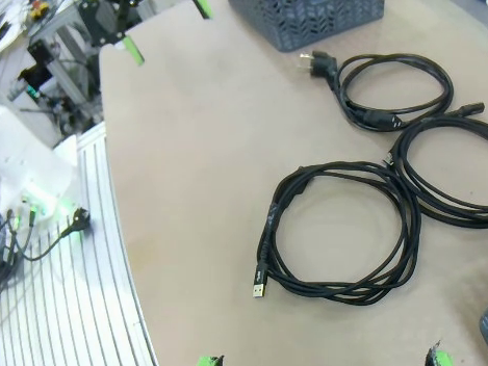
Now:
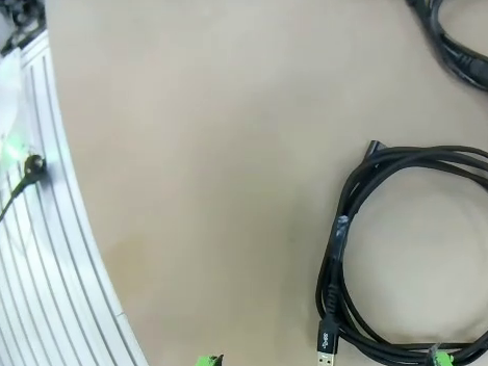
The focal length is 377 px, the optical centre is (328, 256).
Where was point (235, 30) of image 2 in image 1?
[224, 114]
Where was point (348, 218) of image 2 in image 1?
[278, 205]
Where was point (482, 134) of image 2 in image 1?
[375, 157]
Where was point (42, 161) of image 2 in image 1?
[87, 215]
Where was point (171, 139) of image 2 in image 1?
[180, 176]
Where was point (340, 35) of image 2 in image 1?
[286, 112]
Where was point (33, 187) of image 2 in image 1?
[78, 234]
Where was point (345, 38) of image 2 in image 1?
[289, 114]
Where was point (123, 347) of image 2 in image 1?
[129, 352]
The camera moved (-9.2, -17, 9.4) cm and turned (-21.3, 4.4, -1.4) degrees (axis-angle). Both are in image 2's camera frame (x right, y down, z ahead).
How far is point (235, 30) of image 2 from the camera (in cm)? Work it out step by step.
Match in image 1: (224, 114)
Lens distortion: too large to triangulate
Estimated depth ~ 28.1 cm
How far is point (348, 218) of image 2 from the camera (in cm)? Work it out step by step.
Match in image 1: (278, 205)
Lens distortion: small
With the camera's turn undone = (278, 205) rotated by (21.3, -4.4, 1.4) degrees = (242, 43)
Parallax in y = 43 - 218 = -175 px
Pixels from centre = 43 - 256 = -213 px
Depth = (focal length * move down - pixels from centre * move ahead) / parallax = (377 * (-17) - (-213) * 9.4) / (-175) = (-6409 - (-2002.2)) / (-175) = -4406.8 / (-175) = 25.2 cm
